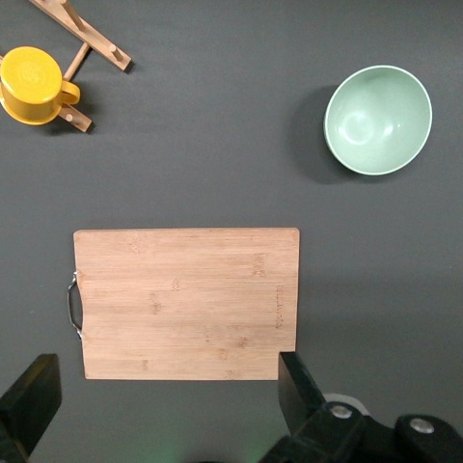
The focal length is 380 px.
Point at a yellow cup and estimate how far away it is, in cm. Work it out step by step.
Position in the image: (31, 85)
Opposite edges: (5, 56), (56, 116)
Apparent size = √((56 - 5)² + (116 - 56)²) = 79 px
Real size ≈ 9.0 cm
Distance = focal length · real size / apparent size = 380 · 9.0 / 79 = 43.3 cm
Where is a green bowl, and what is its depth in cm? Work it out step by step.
Position in the image: (377, 120)
Opposite edges: (377, 66), (377, 175)
Apparent size = 175 - 66 = 109 px
Real size ≈ 13.6 cm
Distance = focal length · real size / apparent size = 380 · 13.6 / 109 = 47.4 cm
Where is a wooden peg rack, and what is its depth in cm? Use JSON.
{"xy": [91, 43], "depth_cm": 48.9}
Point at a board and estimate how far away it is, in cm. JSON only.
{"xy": [185, 303], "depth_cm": 56.6}
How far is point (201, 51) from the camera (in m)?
0.513
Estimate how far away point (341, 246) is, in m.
0.555
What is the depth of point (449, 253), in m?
0.552
